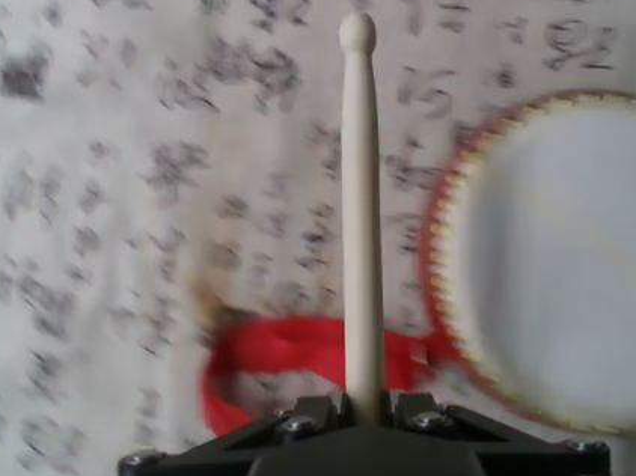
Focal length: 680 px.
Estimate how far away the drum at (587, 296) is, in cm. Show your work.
Physical size ≈ 16.3 cm
Opposite edges: (557, 425), (635, 96)
Size in the image = √((635 - 557)² + (425 - 96)²) = 338 px
Distance from the camera = focal length × physical size / size in the image = 680 × 16.3 / 338 = 32.8 cm
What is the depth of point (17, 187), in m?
0.461
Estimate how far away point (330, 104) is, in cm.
45.1
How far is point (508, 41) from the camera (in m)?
0.443
